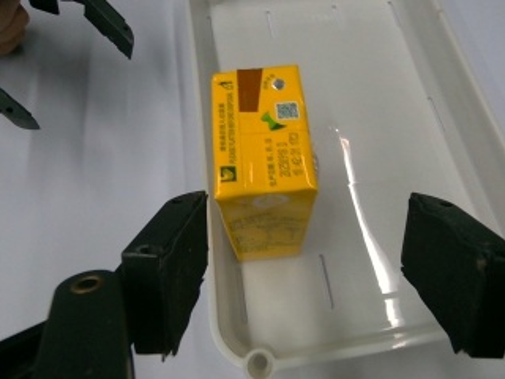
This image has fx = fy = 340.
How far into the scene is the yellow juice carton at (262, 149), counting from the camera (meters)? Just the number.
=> 0.141
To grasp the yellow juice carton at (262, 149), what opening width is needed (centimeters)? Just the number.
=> 3.9
